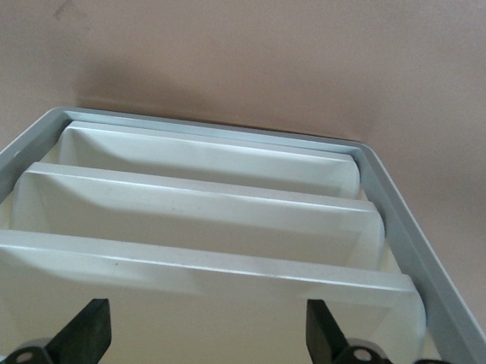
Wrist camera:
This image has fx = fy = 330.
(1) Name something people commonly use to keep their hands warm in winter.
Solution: Gloves or mittens
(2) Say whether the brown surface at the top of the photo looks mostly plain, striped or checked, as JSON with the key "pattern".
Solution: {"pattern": "plain"}
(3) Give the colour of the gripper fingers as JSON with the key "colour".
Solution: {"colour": "black"}
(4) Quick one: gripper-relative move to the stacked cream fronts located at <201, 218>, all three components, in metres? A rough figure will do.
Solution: 0.01 m to the left, 0.04 m up and 0.09 m forward to reach the stacked cream fronts located at <201, 218>.
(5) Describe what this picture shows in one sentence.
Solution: A small unit with three cream drawer-like fronts in a grey frame sits against a brown surface, with two black gripper fingers at the bottom edge.
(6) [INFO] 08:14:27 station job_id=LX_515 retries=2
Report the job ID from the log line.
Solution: The job ID is LX_515.
